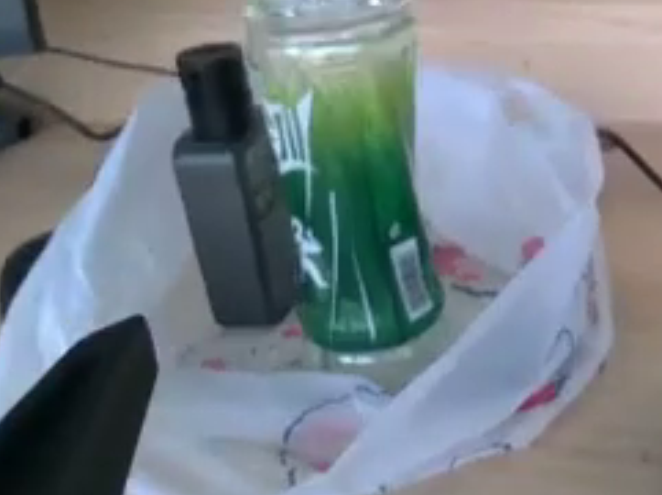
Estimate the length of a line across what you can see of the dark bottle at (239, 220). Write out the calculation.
Actual size ≈ 12.7 cm
Edge pixels: (194, 47), (266, 324)
Apparent size = √((266 − 194)² + (324 − 47)²) = 286 px
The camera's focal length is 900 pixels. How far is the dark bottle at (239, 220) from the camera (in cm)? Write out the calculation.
Depth = focal length × actual size / apparent size = 900 × 12.7 / 286 = 40.0 cm
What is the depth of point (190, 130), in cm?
39.4
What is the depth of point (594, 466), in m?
0.34
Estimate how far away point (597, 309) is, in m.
0.37
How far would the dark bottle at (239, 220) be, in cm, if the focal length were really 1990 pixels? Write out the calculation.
Depth = focal length × actual size / apparent size = 1990 × 12.7 / 286 = 88.4 cm
